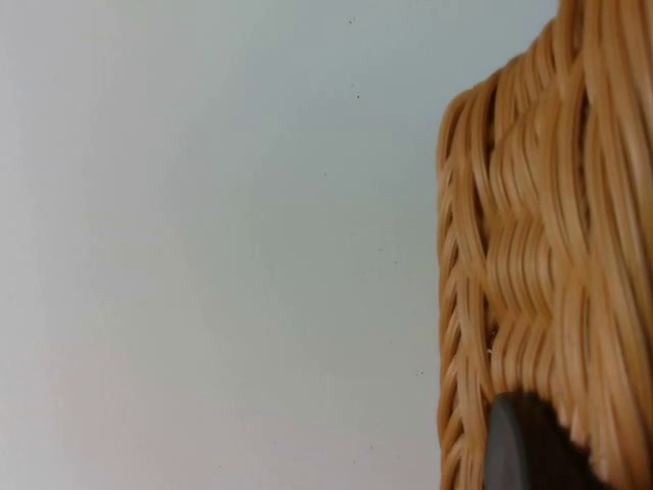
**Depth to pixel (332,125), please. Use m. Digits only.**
0.32

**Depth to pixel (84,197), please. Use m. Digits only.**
0.28

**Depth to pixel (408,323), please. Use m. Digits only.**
0.30

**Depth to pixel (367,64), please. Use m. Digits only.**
0.33

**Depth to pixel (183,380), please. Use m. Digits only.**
0.28

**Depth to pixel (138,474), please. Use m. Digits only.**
0.27

